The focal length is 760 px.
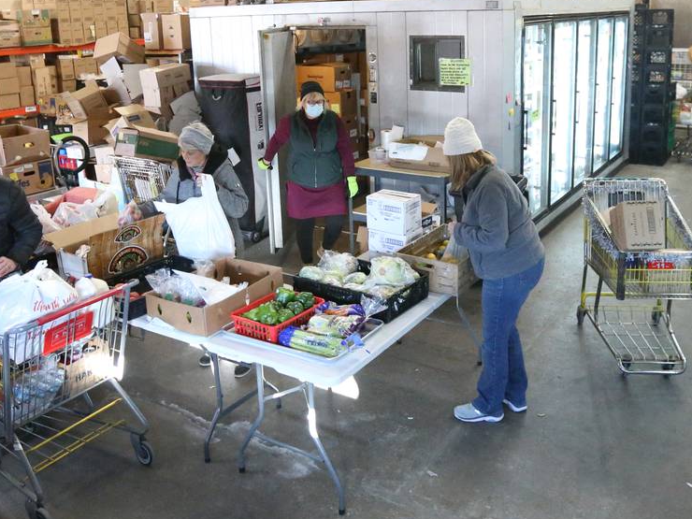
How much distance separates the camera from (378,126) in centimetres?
727

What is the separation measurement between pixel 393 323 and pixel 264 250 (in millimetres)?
4018

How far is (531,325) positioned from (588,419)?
4.49 feet

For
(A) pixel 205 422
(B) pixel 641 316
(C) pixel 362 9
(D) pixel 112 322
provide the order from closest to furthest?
1. (D) pixel 112 322
2. (A) pixel 205 422
3. (B) pixel 641 316
4. (C) pixel 362 9

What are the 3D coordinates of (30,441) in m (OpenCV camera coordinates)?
(-1.75, 1.01, 4.14)

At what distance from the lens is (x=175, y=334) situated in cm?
355

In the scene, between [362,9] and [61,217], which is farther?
[362,9]

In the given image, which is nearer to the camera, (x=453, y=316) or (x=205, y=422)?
(x=205, y=422)

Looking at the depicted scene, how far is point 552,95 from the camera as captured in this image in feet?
24.9

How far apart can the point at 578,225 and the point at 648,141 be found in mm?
3678

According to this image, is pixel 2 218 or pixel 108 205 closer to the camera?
pixel 2 218

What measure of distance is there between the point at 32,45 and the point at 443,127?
8.47m

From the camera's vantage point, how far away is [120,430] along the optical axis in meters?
4.35

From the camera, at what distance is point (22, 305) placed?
3172 millimetres

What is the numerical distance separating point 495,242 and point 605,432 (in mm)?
1297

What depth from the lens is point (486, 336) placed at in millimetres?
4239

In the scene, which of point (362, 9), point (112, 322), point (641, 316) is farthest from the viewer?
point (362, 9)

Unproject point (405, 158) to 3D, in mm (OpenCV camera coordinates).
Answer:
(483, -850, 6404)

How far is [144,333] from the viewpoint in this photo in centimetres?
564

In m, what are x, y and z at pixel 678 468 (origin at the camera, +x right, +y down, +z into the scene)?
(1.65, 1.04, 4.05)

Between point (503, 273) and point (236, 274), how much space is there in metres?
1.43

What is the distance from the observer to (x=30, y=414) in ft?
11.2

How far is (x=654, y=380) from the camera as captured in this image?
16.3 feet
